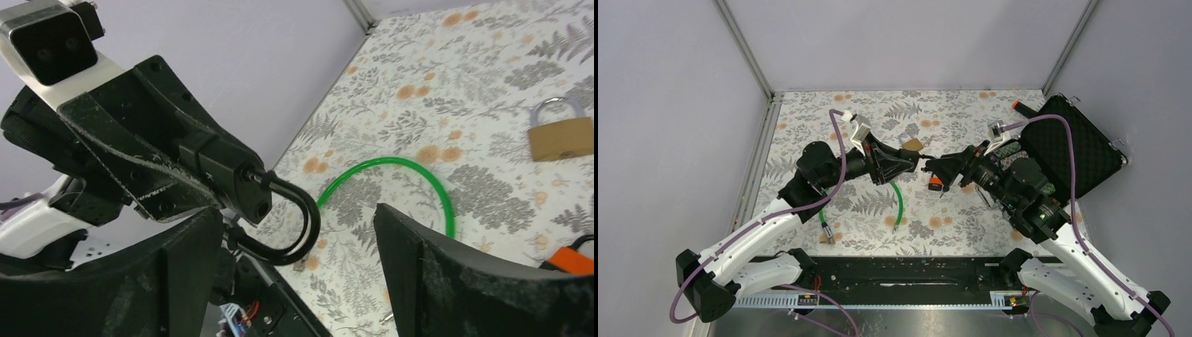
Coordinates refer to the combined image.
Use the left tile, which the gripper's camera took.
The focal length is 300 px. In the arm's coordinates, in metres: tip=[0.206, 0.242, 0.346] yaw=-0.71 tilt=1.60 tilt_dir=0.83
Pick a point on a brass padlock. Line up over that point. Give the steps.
Brass padlock: pixel (560, 134)
Spot straight below the gripper: (320, 224)
Error right in the picture ≈ 0.175 m
Error up in the picture ≈ 0.214 m
Picture right, in the arm's axes = (cos(yaw), sin(yaw)) = (cos(-0.71), sin(-0.71)) = (0.758, -0.652)
Picture up, in the arm's axes = (-sin(yaw), cos(yaw)) = (0.652, 0.758)
Move = error right · picture right + error up · picture up = 0.175 · (0.758, -0.652) + 0.214 · (0.652, 0.758) = (0.272, 0.048) m
New position = tip + move = (0.206, 0.242) + (0.272, 0.048) = (0.478, 0.290) m
Length of the move = √(0.272² + 0.048²) = 0.276 m
Lined up already (within 0.02 m)? 0.276 ≥ 0.02, so no
